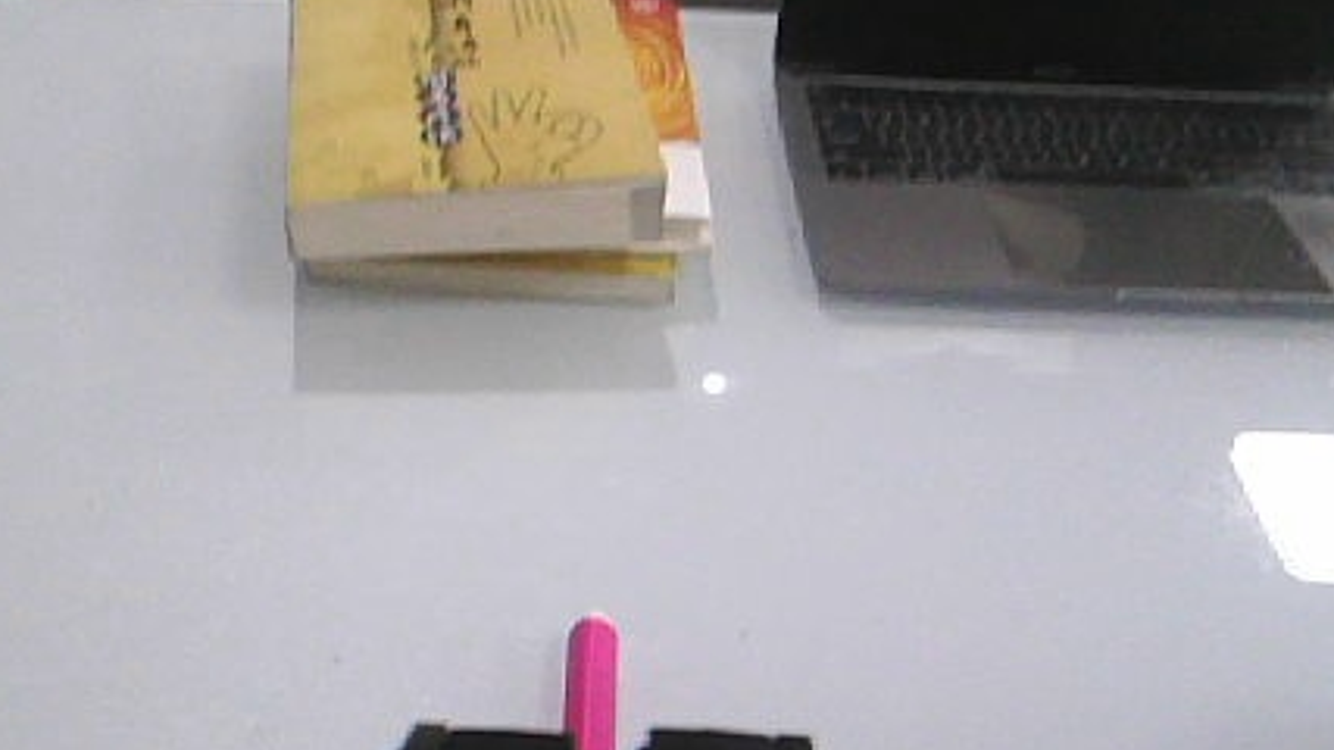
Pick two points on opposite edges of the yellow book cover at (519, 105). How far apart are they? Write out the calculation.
Real size ≈ 14.3 cm
Endpoints: (293, 115), (646, 100)
Size in pixels = √((646 − 293)² + (115 − 100)²) = 353 px
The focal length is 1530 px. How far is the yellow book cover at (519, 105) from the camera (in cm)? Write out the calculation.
Distance = focal length × real size / size in pixels = 1530 × 14.3 / 353 = 62.0 cm
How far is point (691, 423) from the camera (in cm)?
57.5
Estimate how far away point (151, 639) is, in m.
0.480
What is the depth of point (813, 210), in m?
0.680
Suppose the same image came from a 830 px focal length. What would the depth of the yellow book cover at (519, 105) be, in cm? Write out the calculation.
Distance = focal length × real size / size in pixels = 830 × 14.3 / 353 = 33.6 cm
